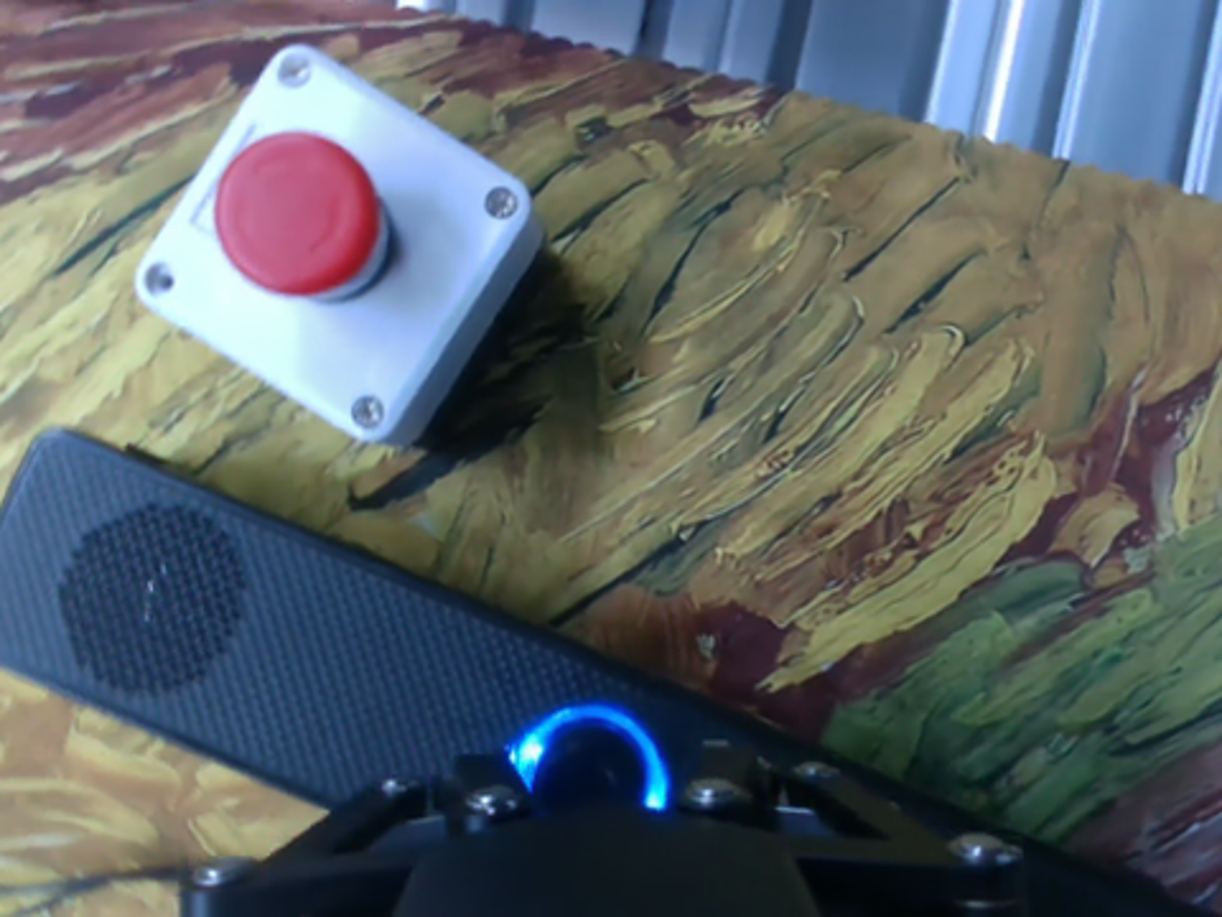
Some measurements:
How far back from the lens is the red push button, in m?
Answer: 0.239
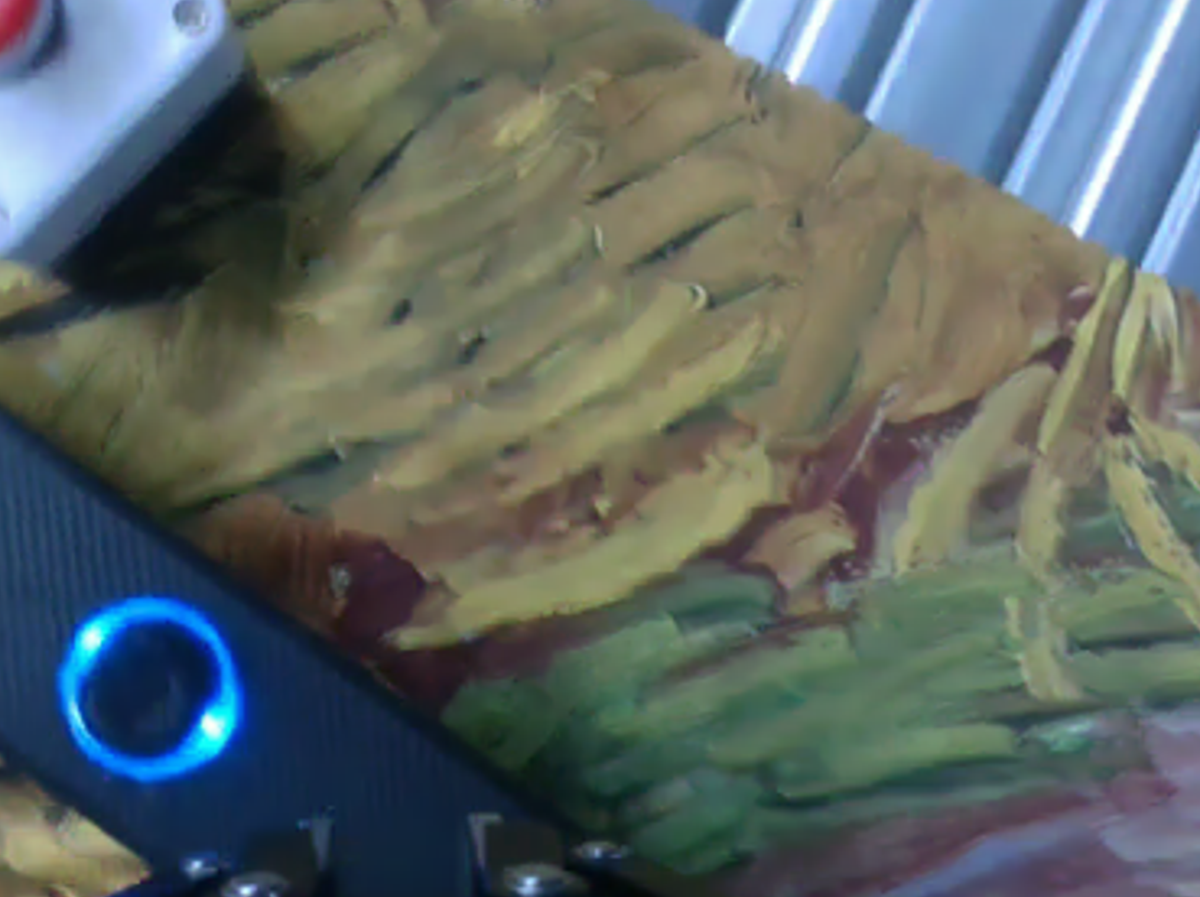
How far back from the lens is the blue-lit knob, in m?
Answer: 0.300
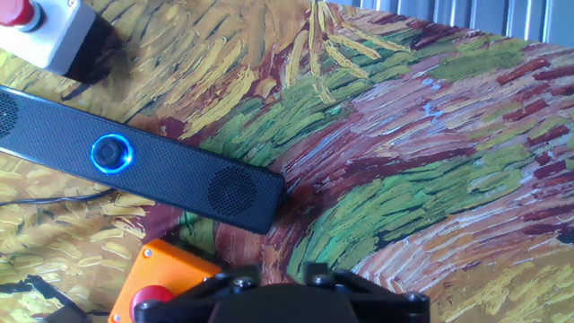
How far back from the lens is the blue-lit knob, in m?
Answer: 0.365
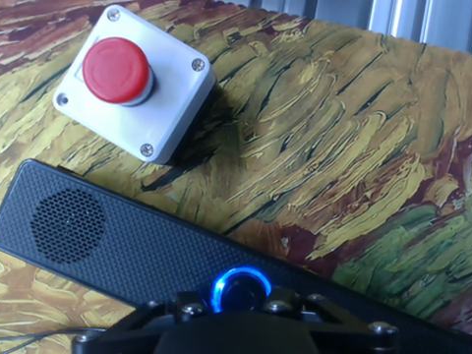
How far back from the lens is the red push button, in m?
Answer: 0.228
